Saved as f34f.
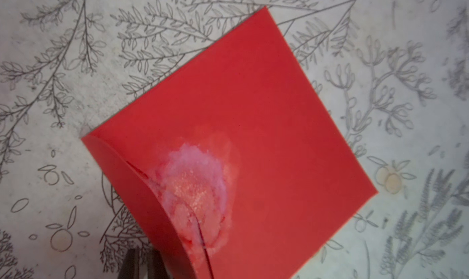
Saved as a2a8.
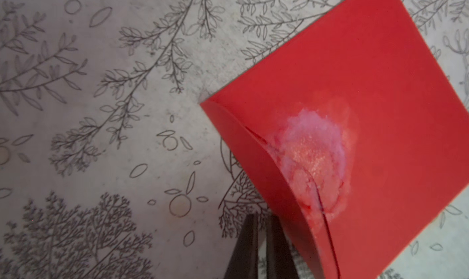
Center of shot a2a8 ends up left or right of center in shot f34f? left
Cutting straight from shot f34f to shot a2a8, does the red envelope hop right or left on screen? right
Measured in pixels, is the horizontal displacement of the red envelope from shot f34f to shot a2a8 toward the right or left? right
